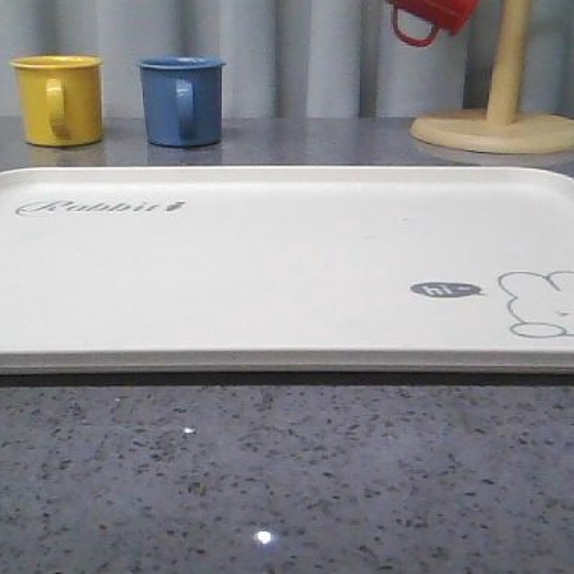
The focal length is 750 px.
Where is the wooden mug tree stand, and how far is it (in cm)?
(503, 129), 66.3 cm
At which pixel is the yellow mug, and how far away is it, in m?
(59, 96), 0.605 m
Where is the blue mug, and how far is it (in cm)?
(182, 94), 60.4 cm
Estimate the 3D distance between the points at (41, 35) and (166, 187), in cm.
36.9
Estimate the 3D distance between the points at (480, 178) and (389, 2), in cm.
21.5
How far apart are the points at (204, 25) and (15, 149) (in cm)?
24.1
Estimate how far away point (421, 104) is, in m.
0.768
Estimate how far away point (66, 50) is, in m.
0.819
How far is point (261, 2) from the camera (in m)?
0.734
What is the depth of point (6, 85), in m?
0.764
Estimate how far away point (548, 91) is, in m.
0.772
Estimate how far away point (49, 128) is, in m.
0.622
